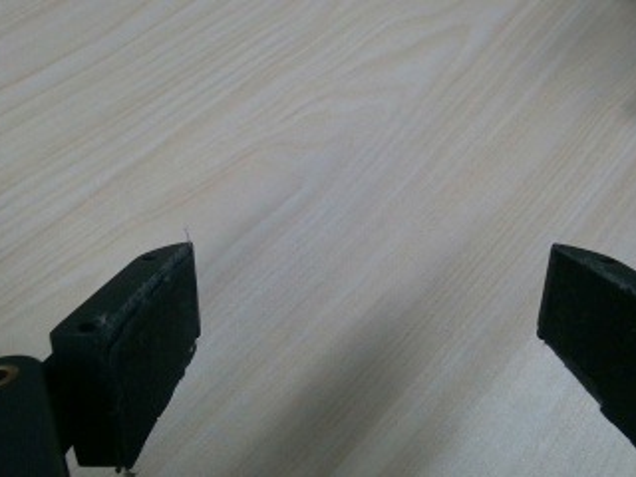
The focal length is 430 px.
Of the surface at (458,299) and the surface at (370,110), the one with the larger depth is the surface at (370,110).
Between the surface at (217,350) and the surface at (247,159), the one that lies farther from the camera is the surface at (247,159).
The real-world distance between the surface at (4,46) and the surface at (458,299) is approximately 248 mm.
